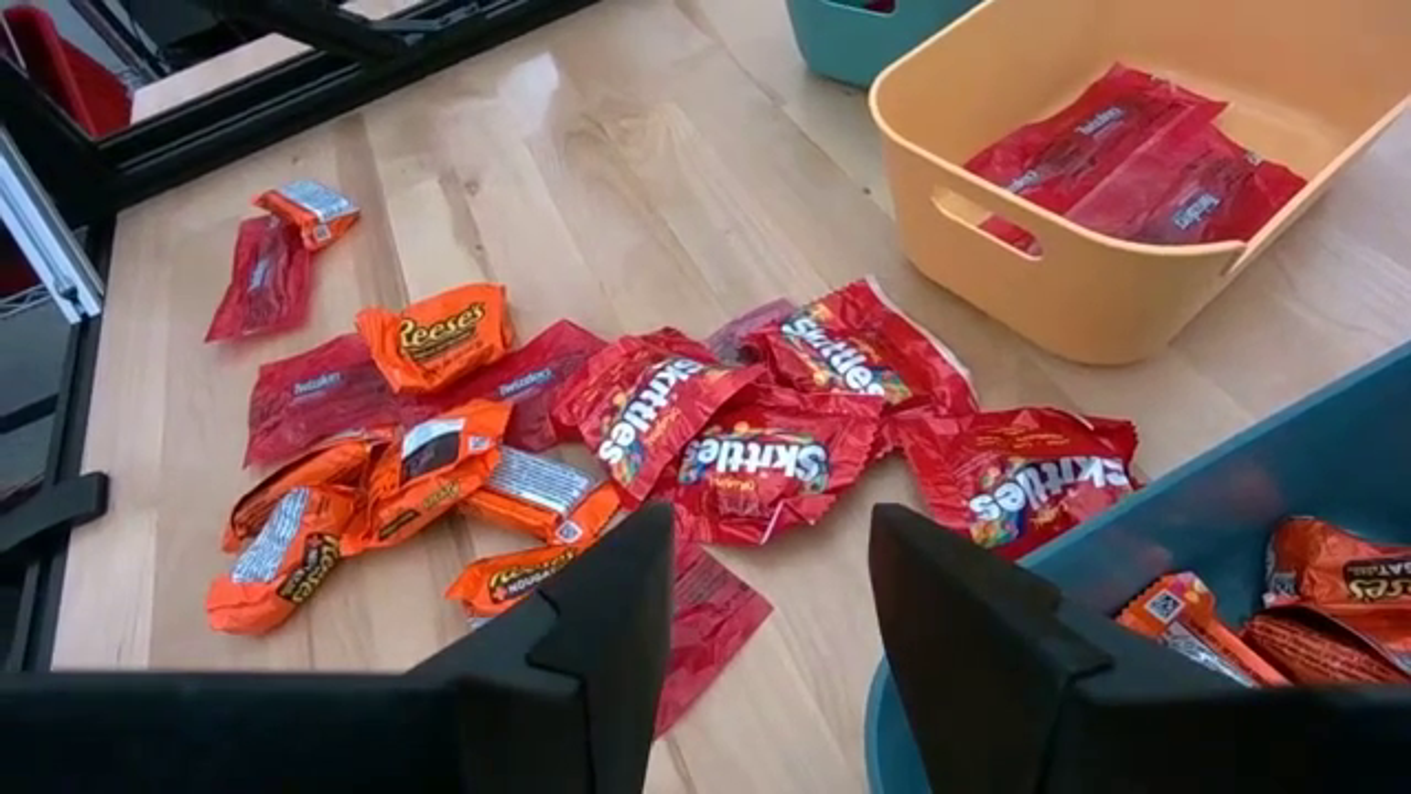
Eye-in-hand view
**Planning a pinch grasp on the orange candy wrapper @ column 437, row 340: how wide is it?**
About 6.3 cm, judging by the image.

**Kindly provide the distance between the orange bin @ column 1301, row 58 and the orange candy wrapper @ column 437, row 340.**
Roughly 40.6 cm.

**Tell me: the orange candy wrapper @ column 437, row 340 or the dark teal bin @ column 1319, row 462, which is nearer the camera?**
The dark teal bin is nearer.

